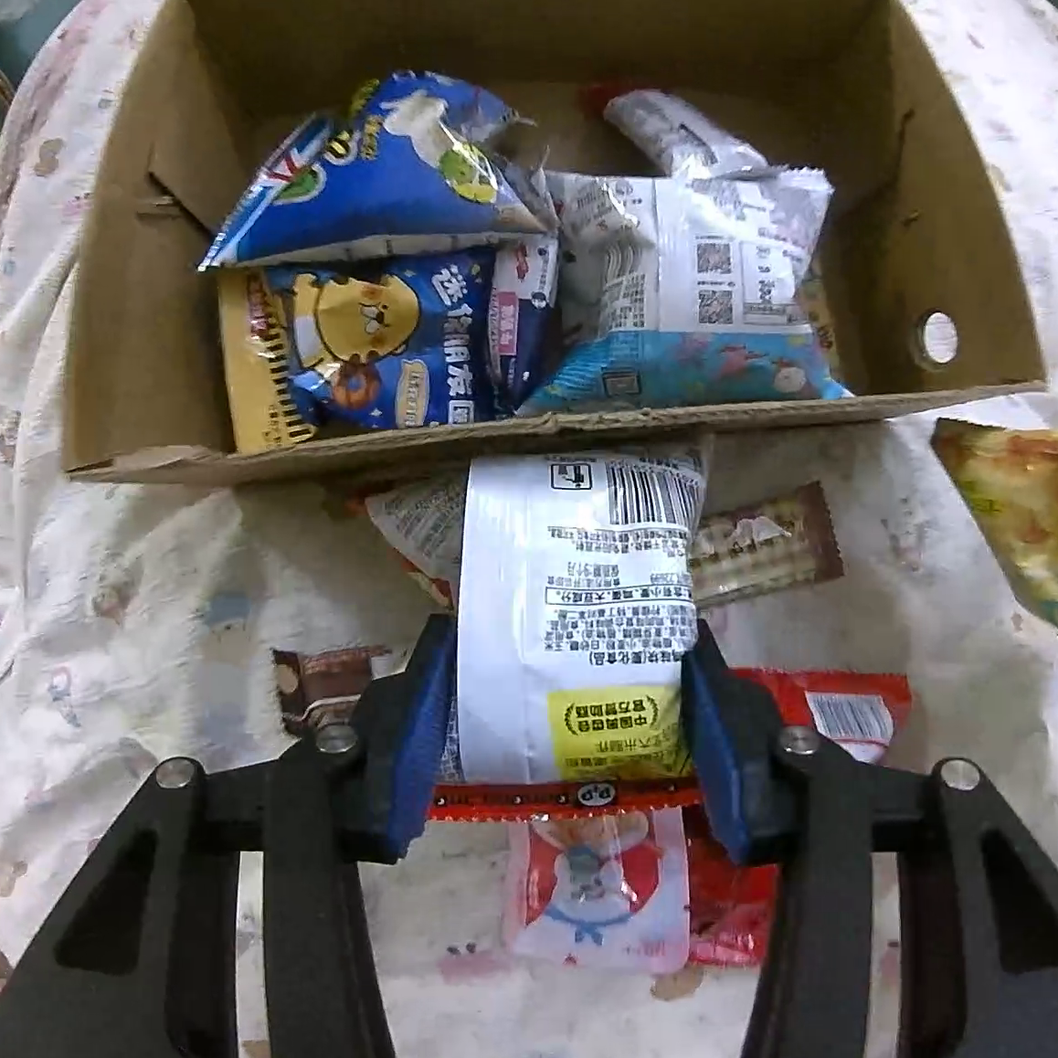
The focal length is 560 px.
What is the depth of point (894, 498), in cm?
19.9
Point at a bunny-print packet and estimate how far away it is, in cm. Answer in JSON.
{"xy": [588, 890], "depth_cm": 13.6}
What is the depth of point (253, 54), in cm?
15.0
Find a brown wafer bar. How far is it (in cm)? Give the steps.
Position in the image: (764, 543)
Edges: (749, 506), (771, 592)
Apparent size = sqrt((771 - 749)**2 + (592 - 506)**2) = 89 px
Actual size ~ 3.1 cm
Depth = focal length * actual size / apparent size = 560 * 3.1 / 89 = 19.5 cm
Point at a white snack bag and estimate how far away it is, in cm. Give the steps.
Position in the image: (580, 597)
Edges: (458, 617), (697, 622)
Apparent size = sqrt((697 - 458)**2 + (622 - 617)**2) = 239 px
Actual size ~ 4.5 cm
Depth = focal length * actual size / apparent size = 560 * 4.5 / 239 = 10.5 cm
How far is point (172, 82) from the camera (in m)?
0.116
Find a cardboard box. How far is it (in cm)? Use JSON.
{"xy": [105, 269], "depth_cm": 10.5}
